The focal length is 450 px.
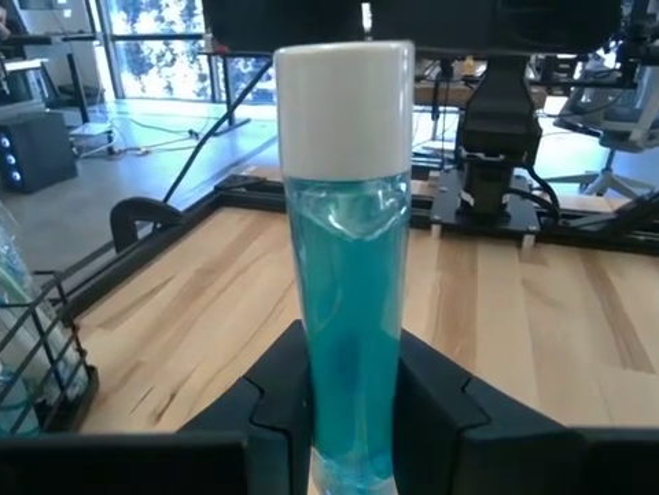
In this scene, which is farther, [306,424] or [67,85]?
[67,85]

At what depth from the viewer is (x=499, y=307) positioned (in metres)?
0.430

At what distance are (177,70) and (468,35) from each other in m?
4.958

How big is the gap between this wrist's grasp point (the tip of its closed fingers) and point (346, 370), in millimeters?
34

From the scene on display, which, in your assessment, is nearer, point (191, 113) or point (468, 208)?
point (468, 208)

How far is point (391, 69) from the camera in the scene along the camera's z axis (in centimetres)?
6.1

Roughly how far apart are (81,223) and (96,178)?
2.805 ft

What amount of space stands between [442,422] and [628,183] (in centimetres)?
309.9

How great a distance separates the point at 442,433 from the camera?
0.062 m

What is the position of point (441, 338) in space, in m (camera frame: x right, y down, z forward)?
(0.095, 0.079, 0.387)

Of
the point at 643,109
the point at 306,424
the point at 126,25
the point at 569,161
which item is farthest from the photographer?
the point at 126,25

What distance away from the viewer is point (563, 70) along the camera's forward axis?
1.916 m

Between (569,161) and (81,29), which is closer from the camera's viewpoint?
(569,161)

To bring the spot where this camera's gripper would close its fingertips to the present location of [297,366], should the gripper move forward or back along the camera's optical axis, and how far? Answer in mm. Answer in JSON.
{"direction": "back", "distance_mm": 32}

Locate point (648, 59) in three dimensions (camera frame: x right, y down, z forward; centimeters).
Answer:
(100.1, -58.9, 144.8)

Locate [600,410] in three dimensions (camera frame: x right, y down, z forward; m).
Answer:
(0.189, 0.114, 0.319)

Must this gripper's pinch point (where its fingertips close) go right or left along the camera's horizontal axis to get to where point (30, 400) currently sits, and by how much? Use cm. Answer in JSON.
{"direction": "left", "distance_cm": 18.0}

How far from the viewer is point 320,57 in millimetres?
59

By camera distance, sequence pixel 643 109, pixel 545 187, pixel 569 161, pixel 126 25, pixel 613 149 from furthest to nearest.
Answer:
pixel 126 25 → pixel 569 161 → pixel 613 149 → pixel 643 109 → pixel 545 187

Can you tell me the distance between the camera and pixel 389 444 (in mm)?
83

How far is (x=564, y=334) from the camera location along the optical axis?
0.393 meters

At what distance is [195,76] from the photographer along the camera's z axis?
4446 mm

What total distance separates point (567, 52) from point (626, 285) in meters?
0.433

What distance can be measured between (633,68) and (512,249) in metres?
1.398

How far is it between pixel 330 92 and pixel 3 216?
0.929ft

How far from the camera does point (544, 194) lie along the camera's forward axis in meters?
0.556

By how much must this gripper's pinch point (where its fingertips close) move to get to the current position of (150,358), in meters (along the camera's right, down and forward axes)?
(-0.153, 0.072, 0.250)
